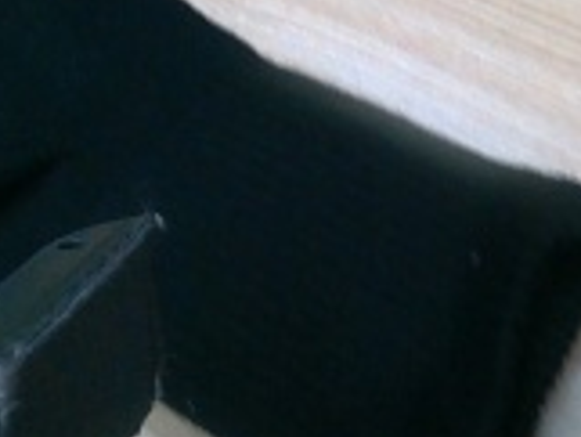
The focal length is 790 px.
The point at (48,99) has a depth from the camera of 187 millimetres.
Taking depth into account, the point at (535,77) and the point at (355,12) are 49 millimetres apart.
The distance between the lens and the point at (348,326) is 137 millimetres.
Measured from the camera, the point at (81,297) is 81 millimetres away.
As for the point at (445,413) and the point at (214,120), the farther away is the point at (214,120).
In the real scene, the point at (214,120) and the point at (445,413) are separated by 82 millimetres, point to point.
